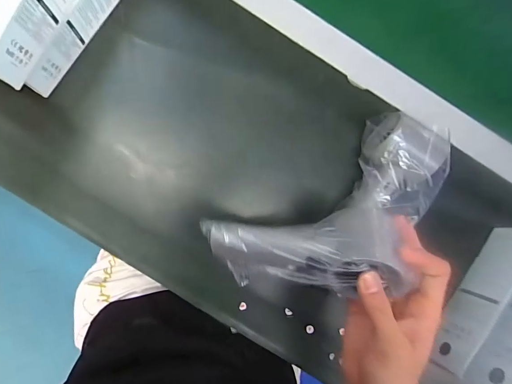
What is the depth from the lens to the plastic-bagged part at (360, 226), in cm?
31.4
